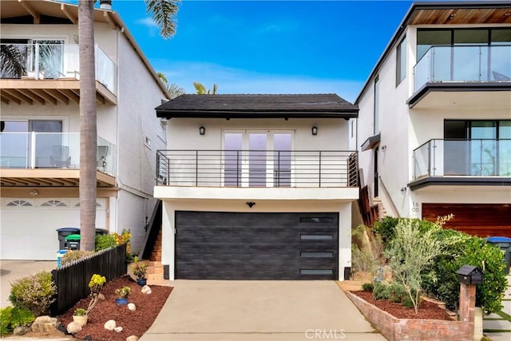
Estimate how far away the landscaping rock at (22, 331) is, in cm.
700.4
